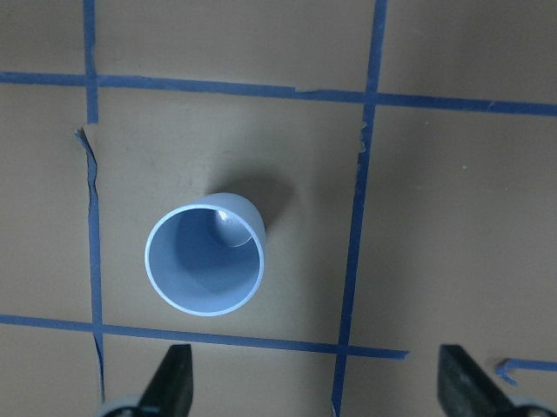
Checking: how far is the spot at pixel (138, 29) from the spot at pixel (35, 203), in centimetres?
18.5
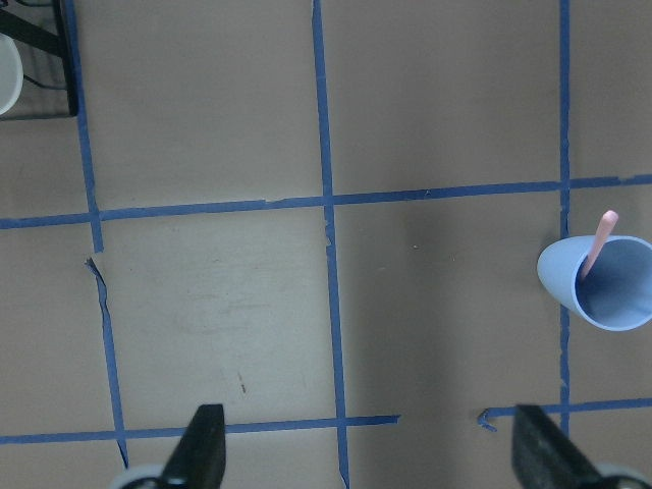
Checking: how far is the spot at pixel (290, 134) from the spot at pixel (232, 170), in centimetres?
6.9
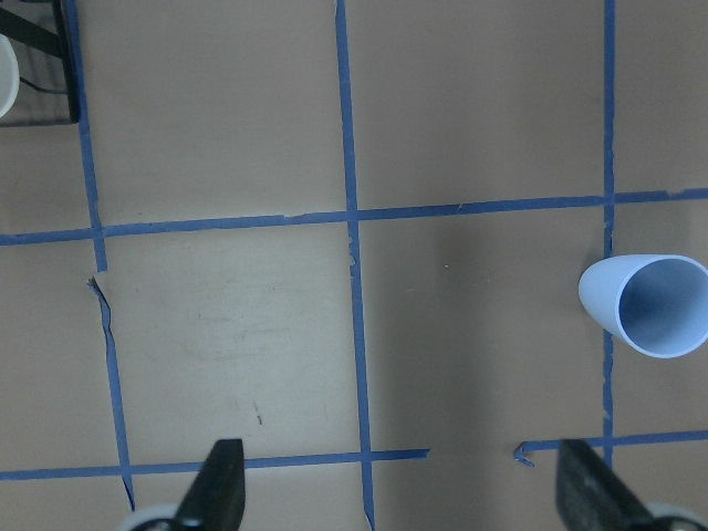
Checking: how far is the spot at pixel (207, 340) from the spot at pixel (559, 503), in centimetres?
40.3
